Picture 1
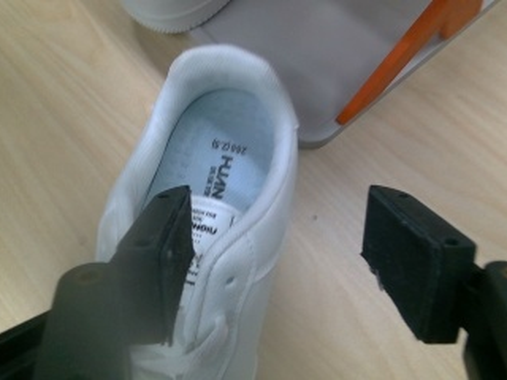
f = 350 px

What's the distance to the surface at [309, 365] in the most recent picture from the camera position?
21.3 cm

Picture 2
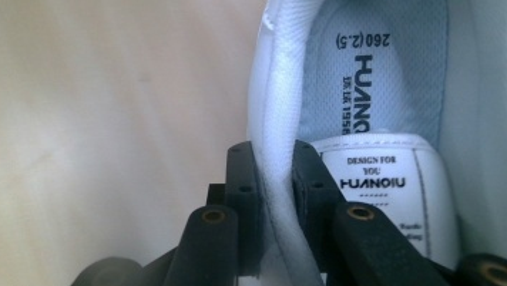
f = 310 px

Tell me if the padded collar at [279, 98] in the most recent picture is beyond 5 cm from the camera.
yes

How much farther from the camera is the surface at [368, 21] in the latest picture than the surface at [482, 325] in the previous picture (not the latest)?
9.5 cm

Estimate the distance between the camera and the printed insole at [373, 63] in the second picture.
16.0 cm

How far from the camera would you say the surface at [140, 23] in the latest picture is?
20.4 cm

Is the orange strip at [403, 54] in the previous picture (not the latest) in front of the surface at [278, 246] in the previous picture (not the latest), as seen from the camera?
no

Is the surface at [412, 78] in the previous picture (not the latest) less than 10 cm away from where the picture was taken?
no

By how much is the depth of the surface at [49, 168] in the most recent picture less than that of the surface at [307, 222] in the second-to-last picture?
4.0 cm

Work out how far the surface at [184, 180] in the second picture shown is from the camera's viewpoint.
19.5 cm

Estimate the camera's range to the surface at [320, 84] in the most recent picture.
16.2 cm

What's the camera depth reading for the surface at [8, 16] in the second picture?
20.7 cm

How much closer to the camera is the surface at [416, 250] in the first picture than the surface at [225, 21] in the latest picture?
12.7 cm

